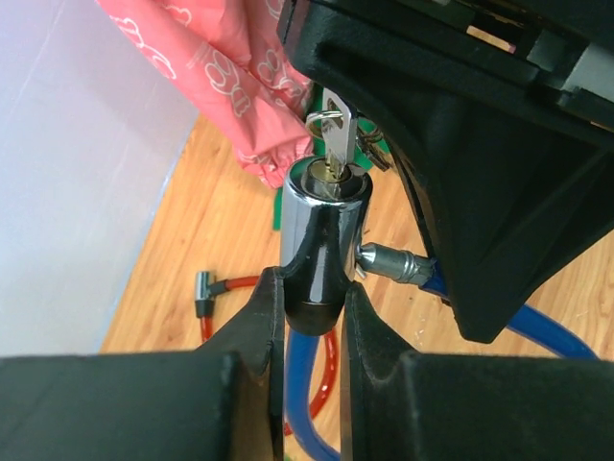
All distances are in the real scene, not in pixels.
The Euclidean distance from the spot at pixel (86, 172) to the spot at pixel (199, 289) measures 252 mm.
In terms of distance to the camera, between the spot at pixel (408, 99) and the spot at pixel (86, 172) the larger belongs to the spot at pixel (86, 172).
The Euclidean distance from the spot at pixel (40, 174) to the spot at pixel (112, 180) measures 96 mm.
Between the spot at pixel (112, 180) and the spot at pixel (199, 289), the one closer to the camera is the spot at pixel (199, 289).
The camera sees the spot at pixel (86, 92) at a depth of 595 mm.
